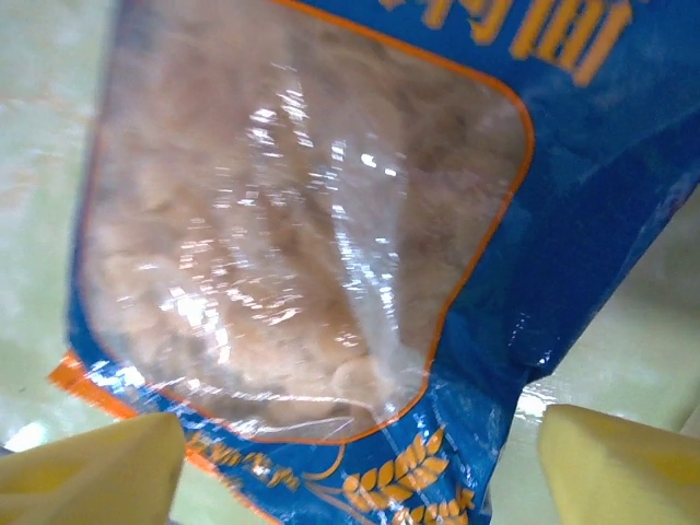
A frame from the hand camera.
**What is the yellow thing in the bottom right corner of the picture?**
A gripper finger

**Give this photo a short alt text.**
Blue food bag with a clear window between yellow gripper fingers

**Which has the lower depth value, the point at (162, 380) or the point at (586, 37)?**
the point at (586, 37)

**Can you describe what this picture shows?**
A shiny blue plastic bag with orange trim and a clear window showing pale brown flakes lies on a light greenish surface, with two yellow gripper fingers at the bottom corners.

